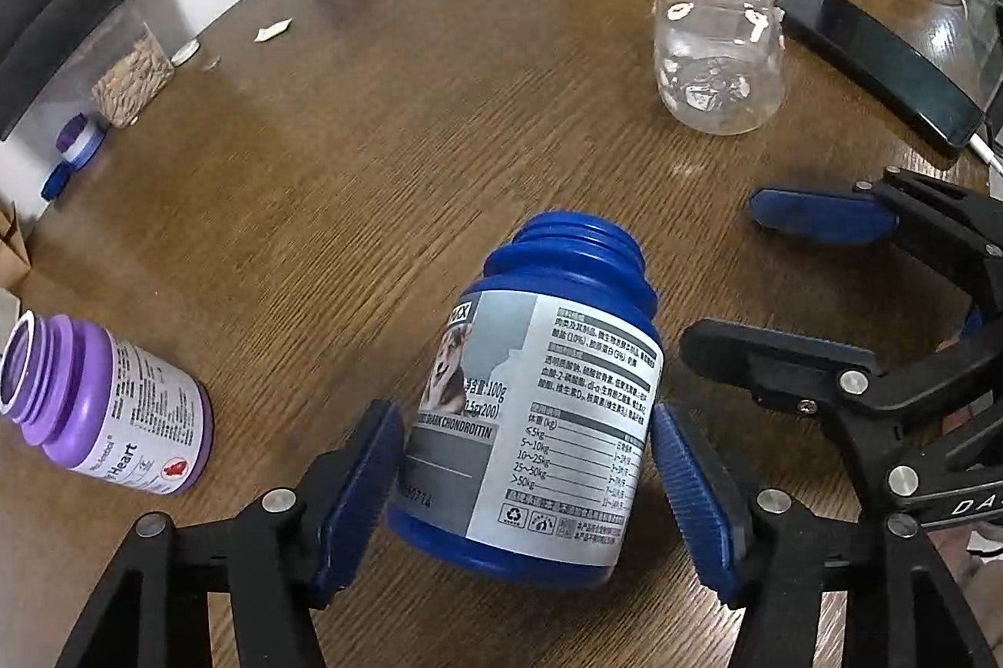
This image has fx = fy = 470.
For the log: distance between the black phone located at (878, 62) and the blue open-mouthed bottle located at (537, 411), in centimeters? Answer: 28.2 cm.
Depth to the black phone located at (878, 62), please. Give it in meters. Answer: 0.200 m.
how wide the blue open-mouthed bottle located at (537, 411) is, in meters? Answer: 0.056 m.
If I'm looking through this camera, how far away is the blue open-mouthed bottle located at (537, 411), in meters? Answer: 0.100 m.
